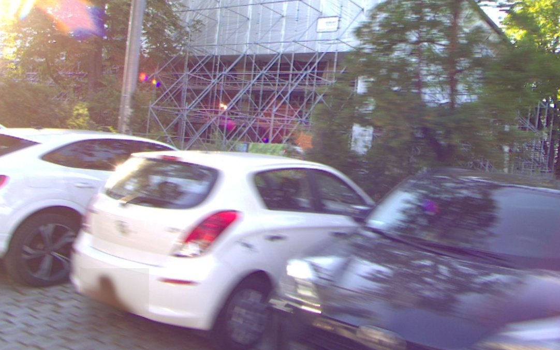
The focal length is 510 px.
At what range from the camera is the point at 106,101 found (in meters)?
26.4

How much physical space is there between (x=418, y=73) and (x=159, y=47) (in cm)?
2486

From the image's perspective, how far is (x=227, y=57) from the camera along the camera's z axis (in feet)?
103

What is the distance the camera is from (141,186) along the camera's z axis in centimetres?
483

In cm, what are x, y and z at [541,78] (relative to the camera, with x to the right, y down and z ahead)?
(322, -114, 597)

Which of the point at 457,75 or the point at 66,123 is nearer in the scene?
the point at 457,75

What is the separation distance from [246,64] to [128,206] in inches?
1169

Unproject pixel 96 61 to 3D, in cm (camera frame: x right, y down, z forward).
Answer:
(-1038, -622, 3094)

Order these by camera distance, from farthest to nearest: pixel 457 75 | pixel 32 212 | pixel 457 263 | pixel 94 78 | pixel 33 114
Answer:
pixel 94 78 > pixel 33 114 > pixel 457 75 > pixel 32 212 > pixel 457 263

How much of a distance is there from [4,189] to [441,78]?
6526 millimetres

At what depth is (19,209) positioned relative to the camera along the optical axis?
518 cm

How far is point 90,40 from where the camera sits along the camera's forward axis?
27099mm

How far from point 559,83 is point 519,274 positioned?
173 inches

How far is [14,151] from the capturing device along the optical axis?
5.31 meters

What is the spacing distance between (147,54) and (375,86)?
89.6 ft

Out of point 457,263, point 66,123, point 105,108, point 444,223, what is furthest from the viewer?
point 105,108

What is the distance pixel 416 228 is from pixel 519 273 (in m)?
1.69

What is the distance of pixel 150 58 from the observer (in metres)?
32.1

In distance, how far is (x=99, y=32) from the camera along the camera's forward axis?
2963cm

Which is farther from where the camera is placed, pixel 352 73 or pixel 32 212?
pixel 352 73

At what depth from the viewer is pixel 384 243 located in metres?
3.20

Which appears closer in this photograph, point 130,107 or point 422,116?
point 422,116

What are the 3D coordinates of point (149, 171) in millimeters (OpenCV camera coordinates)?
(-1122, -25, 4651)
